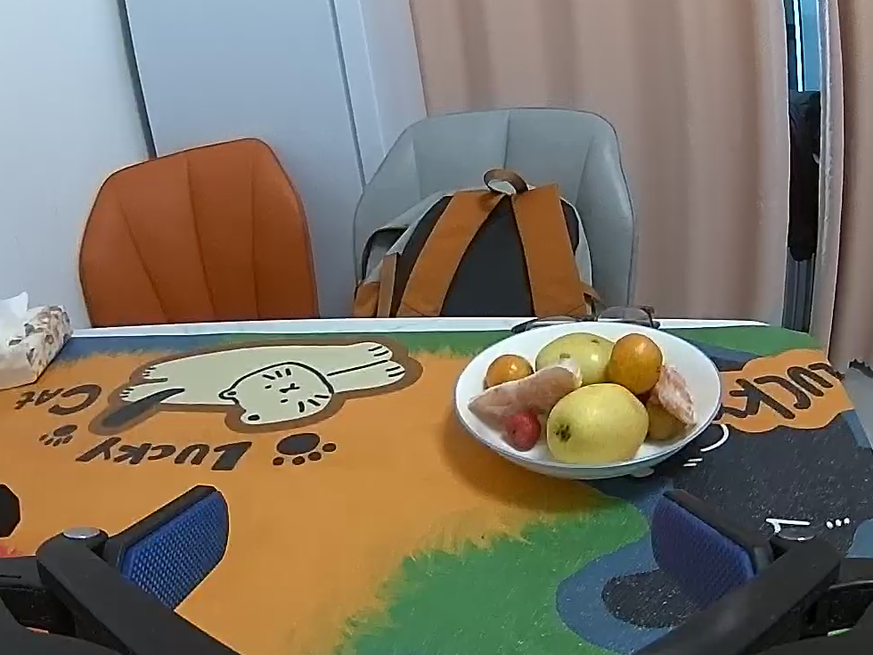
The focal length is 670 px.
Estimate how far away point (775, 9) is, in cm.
133.2
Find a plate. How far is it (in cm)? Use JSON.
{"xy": [701, 394], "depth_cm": 47.0}
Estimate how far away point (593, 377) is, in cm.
48.4
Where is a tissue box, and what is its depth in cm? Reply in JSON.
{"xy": [4, 366], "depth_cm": 70.2}
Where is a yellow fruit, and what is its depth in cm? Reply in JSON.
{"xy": [592, 427], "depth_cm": 41.5}
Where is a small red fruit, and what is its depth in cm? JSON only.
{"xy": [523, 427], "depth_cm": 47.8}
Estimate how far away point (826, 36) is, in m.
1.30
